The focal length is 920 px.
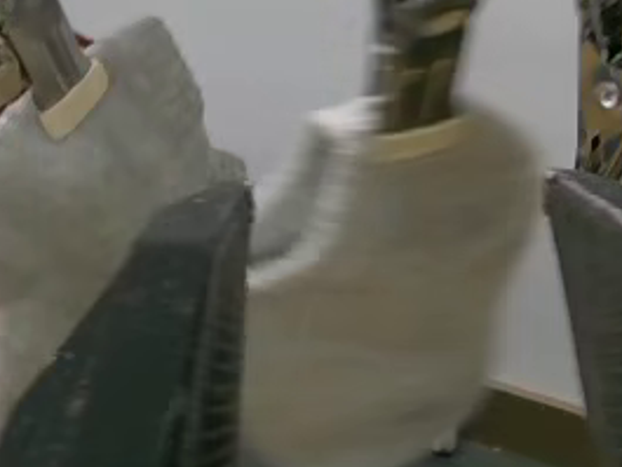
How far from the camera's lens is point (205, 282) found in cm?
7.7

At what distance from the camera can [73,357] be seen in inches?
2.77

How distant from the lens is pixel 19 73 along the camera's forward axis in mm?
243

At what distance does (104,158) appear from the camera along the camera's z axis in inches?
9.78

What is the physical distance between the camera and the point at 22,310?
0.839 ft

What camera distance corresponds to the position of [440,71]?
17.6 cm

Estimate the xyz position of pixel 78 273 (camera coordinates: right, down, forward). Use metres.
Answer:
(-0.062, 0.010, 0.251)

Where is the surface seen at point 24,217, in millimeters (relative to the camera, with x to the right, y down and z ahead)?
(-75, -5, 243)

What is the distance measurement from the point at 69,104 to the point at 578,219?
17.5 centimetres

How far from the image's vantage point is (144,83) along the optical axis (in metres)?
0.259

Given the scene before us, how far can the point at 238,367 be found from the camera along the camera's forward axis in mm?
84

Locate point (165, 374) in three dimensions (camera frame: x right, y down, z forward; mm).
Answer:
(-10, 10, 68)

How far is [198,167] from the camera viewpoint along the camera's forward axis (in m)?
0.272
